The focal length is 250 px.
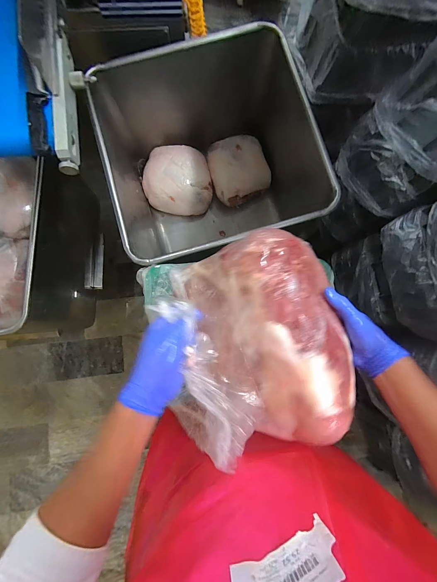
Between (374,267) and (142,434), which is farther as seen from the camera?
(374,267)

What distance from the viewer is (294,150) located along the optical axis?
3.223 feet

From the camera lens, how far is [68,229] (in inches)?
49.48

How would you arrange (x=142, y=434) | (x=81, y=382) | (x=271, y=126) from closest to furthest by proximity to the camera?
(x=142, y=434) → (x=271, y=126) → (x=81, y=382)

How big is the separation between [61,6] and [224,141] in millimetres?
703

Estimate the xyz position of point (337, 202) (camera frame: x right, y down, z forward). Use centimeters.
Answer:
(34.0, -25.4, 71.4)

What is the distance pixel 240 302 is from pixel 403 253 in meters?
0.65

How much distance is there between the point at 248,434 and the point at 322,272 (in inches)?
10.99

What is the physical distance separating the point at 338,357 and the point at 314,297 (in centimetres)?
9.0

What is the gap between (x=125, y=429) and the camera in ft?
1.00

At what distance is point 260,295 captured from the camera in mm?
367

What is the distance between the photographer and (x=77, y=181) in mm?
1106

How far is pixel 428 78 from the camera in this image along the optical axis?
0.63 m

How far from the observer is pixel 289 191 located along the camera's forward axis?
3.648 ft

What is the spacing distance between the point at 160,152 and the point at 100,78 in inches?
14.29

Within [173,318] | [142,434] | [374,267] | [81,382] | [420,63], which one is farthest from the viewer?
[81,382]

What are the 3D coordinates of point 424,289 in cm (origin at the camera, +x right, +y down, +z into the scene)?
(59.7, -0.5, 72.3)

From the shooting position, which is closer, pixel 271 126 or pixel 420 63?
pixel 420 63

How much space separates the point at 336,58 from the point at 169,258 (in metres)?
0.86

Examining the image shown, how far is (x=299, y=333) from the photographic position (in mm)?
345

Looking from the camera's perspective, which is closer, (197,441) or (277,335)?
(277,335)

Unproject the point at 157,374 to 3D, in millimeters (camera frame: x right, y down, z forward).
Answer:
(-76, 105, 313)

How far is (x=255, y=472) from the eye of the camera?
316 mm
